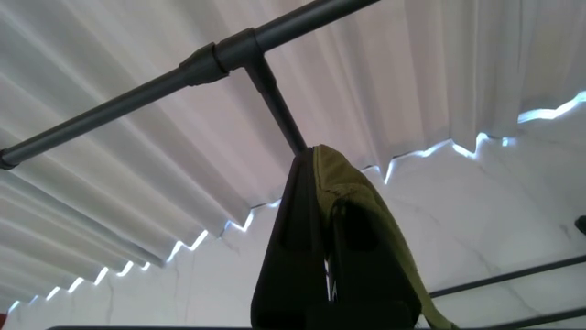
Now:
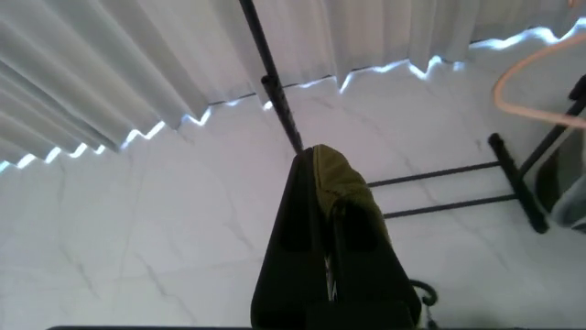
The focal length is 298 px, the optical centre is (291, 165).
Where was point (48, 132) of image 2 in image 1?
[97, 255]
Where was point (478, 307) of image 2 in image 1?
out of view
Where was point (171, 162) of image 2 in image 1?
[217, 275]
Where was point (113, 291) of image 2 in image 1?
out of view
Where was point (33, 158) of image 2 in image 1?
[82, 280]
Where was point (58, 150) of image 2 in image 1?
[105, 271]
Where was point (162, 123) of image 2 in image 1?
[205, 232]
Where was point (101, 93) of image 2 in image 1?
[147, 213]
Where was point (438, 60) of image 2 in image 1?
[485, 137]
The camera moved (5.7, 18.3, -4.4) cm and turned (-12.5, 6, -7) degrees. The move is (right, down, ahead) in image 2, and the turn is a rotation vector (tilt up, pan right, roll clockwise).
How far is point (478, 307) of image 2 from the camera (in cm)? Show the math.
Same point in image 1: out of view, so can't triangulate
Depth by eye ≈ 94.5 cm
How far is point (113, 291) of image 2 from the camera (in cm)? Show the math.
Same point in image 1: out of view, so can't triangulate
Depth by eye ≈ 125.7 cm
